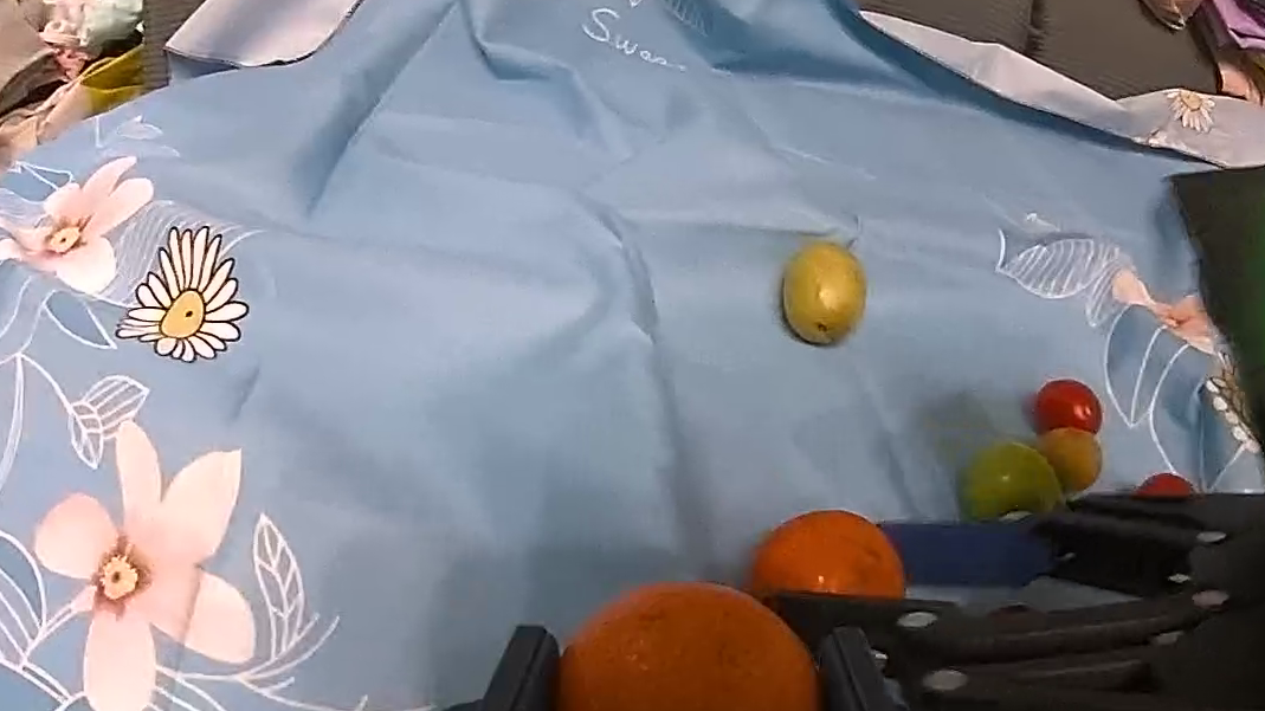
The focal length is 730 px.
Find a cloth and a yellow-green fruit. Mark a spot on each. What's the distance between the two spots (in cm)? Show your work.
Cloth: at (475, 212), depth: about 25.2 cm
Yellow-green fruit: at (824, 280), depth: about 26.9 cm
Difference across the image: about 13.4 cm
Depth difference = 26.9 - 25.2 = 1.7 cm
Straight-line distance = sqrt(difference across the image^2 + depth difference^2) = sqrt(13.4^2 + 1.7^2) = 13.5 cm
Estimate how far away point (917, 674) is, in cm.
13.0
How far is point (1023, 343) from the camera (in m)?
0.315
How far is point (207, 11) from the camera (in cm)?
34.2
